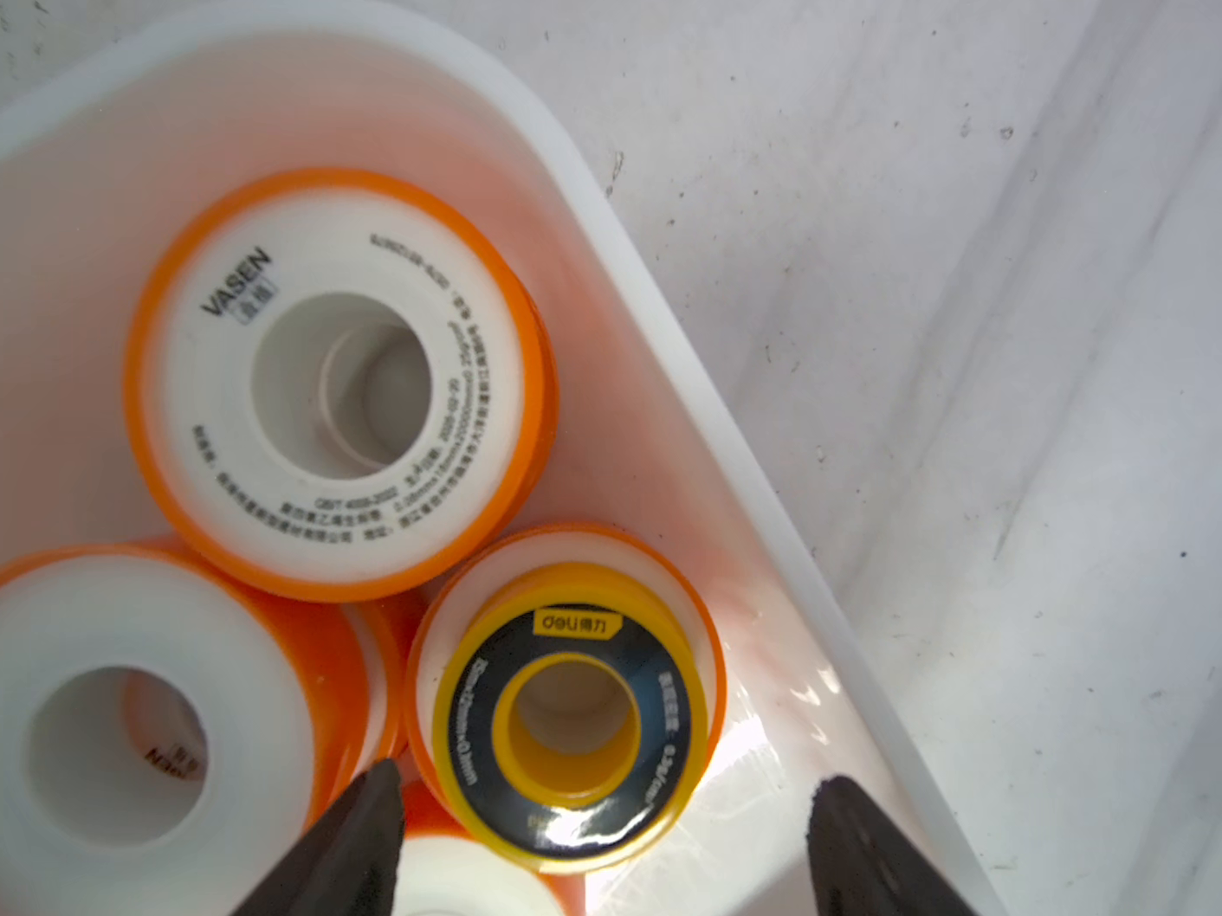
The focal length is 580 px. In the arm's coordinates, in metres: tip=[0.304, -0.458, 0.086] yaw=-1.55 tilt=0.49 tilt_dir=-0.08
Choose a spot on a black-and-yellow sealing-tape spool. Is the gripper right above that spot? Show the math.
Black-and-yellow sealing-tape spool: pixel (551, 640)
Spot straight below the gripper: (622, 748)
Offset right in the picture ≈ -0.015 m
Offset up in the picture ≈ 0.021 m
Picture right, in the arm's axes = (cos(yaw), sin(yaw)) = (cos(-1.55), sin(-1.55)) = (0.021, -1.000)
Picture up, in the arm's axes = (-sin(yaw), cos(yaw)) = (1.000, 0.021)
Move = offset right × picture right + offset up × picture up = -0.015 × (0.021, -1.000) + 0.021 × (1.000, 0.021) = (0.021, 0.015) m
New position = tip + move = (0.304, -0.458) + (0.021, 0.015) = (0.325, -0.443) m
Distance to move = √(0.021² + 0.015²) = 0.026 m
Lined up (within 0.02 m)? 0.026 ≥ 0.02, so no
